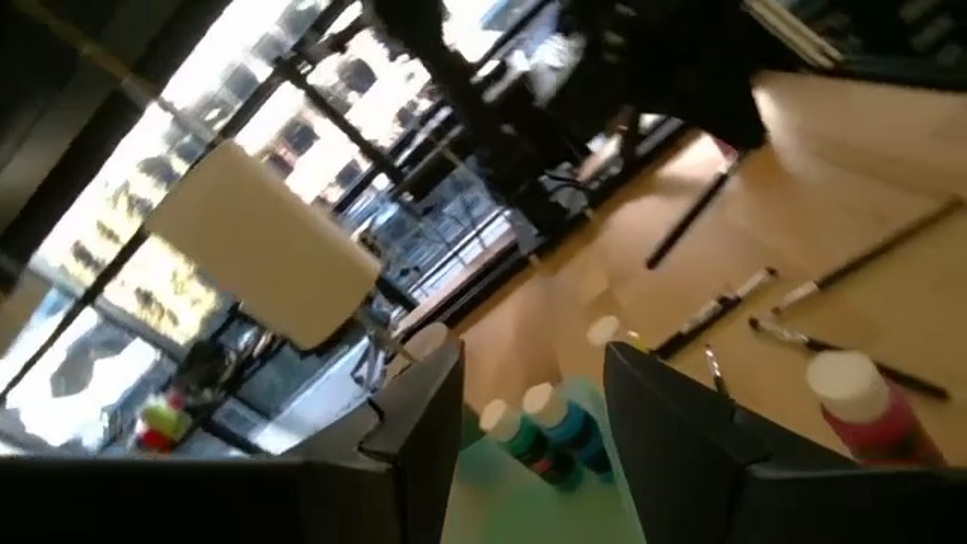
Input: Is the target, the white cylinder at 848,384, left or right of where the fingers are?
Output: Easy: right.
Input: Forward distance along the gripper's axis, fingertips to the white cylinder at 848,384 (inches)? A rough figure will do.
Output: 4 in.
